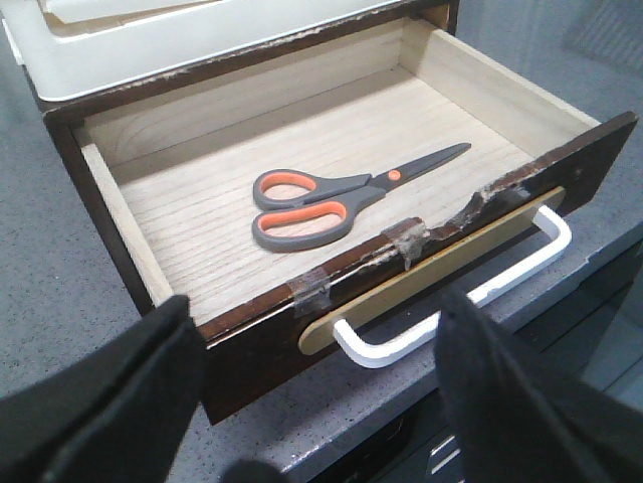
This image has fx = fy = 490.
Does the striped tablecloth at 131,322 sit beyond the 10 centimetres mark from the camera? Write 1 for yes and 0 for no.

Striped tablecloth not visible.

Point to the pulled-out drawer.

252,352

